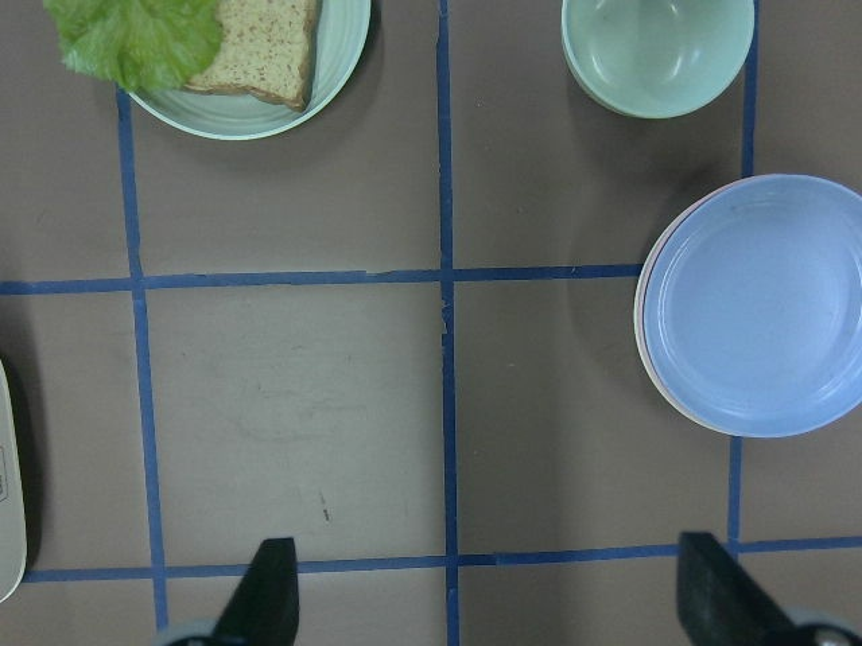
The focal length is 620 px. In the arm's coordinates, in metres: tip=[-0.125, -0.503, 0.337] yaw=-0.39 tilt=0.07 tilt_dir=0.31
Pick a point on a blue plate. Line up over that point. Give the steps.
Blue plate: pixel (752, 295)
Going straight down, the gripper lands at: (431, 367)
Offset right in the picture ≈ 0.259 m
Offset up in the picture ≈ 0.053 m
Picture right, in the arm's axes = (cos(yaw), sin(yaw)) = (cos(-0.39), sin(-0.39)) = (0.925, -0.380)
Picture up, in the arm's axes = (-sin(yaw), cos(yaw)) = (0.380, 0.925)
Move = offset right × picture right + offset up × picture up = 0.259 × (0.925, -0.380) + 0.053 × (0.380, 0.925) = (0.260, -0.049) m
Goal = tip + move = (-0.125, -0.503) + (0.260, -0.049) = (0.135, -0.552) m
Length of the move = √(0.260² + (-0.049)²) = 0.265 m
Lined up before the move (within 0.02 m)? 0.265 ≥ 0.02, so no
